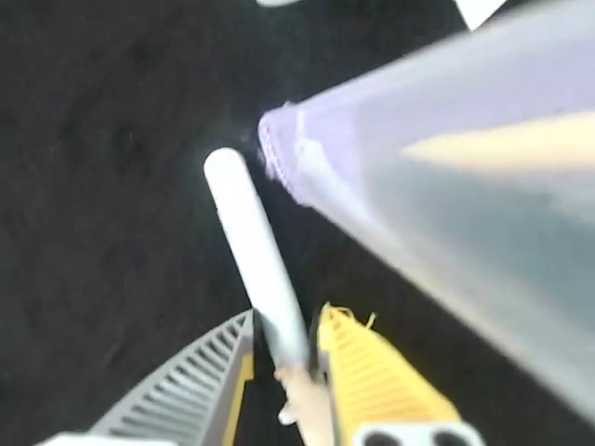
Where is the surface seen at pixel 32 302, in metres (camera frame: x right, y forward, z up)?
(-0.081, 0.135, -0.027)

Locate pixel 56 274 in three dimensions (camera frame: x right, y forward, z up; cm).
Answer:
(-7.3, 13.5, -1.8)

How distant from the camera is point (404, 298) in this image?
149mm

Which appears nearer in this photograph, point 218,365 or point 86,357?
point 218,365

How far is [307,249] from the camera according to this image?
0.143m

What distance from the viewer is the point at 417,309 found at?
0.150 m

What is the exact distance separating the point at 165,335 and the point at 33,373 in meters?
0.044

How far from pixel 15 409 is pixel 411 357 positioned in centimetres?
13.6

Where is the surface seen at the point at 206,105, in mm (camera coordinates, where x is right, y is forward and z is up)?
(-25, 132, 35)

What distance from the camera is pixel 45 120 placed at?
12.7 centimetres

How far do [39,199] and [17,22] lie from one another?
51mm

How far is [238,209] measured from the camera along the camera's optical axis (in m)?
0.133

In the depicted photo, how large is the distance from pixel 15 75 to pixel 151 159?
45mm

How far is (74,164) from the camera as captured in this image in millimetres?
130

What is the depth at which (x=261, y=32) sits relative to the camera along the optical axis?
0.424ft

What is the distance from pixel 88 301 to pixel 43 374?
3.0 cm

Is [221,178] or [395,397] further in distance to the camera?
[221,178]

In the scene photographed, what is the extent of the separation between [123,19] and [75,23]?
0.045ft

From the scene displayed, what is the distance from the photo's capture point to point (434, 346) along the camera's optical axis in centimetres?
15.2

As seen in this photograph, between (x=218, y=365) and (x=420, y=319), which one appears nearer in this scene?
(x=218, y=365)

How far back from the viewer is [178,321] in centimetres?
14.1
